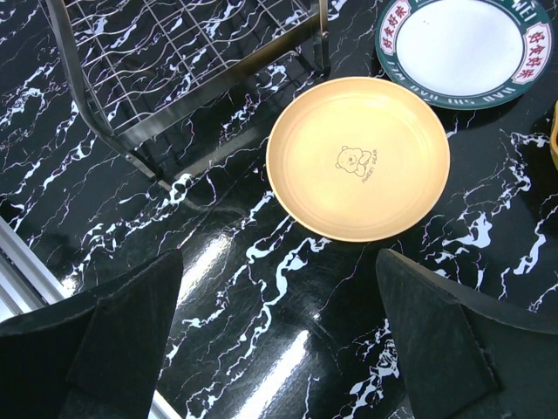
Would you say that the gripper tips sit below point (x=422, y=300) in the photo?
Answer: no
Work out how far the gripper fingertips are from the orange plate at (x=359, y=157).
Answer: 0.280 meters
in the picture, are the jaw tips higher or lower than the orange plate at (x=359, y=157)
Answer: lower
